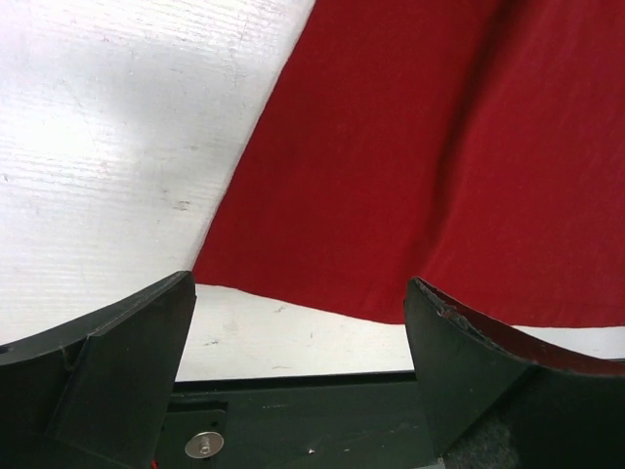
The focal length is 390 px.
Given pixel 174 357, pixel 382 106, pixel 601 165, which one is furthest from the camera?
pixel 601 165

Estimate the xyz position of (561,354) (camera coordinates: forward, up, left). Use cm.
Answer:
(7.6, -2.3, -5.0)

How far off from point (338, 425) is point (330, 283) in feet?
0.53

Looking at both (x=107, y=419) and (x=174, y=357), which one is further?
(x=174, y=357)

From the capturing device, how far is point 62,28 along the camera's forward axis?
169mm

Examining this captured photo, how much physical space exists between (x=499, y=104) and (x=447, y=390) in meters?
0.23

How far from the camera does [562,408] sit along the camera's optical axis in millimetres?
54

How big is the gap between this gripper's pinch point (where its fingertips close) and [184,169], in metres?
0.11

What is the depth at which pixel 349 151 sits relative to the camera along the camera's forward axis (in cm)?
23.9

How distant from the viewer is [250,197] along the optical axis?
232mm

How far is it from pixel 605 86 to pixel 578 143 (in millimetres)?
42

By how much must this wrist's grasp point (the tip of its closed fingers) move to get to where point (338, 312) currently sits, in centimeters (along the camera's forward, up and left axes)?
(14.5, -3.9, -2.6)

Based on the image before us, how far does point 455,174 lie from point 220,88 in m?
0.17

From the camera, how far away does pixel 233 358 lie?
0.28 metres

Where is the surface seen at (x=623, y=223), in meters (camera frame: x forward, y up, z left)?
(0.360, 0.015, -0.297)

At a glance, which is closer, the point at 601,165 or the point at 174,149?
the point at 174,149

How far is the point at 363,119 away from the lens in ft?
0.77

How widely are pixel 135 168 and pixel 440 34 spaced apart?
19.1 centimetres

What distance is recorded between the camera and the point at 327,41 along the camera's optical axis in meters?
0.21

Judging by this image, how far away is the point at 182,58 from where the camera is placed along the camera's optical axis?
7.45 inches

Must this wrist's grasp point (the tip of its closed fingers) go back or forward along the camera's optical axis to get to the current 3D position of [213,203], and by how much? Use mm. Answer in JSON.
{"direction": "forward", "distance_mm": 78}

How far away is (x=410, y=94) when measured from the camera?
0.773ft

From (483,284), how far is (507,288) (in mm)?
31

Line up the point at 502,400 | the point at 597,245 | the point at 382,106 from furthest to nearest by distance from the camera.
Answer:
1. the point at 597,245
2. the point at 382,106
3. the point at 502,400

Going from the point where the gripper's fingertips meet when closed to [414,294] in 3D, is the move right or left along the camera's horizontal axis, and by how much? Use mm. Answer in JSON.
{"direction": "right", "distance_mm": 41}

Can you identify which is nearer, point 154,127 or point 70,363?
point 70,363

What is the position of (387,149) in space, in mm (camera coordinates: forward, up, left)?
(247, 58, -49)
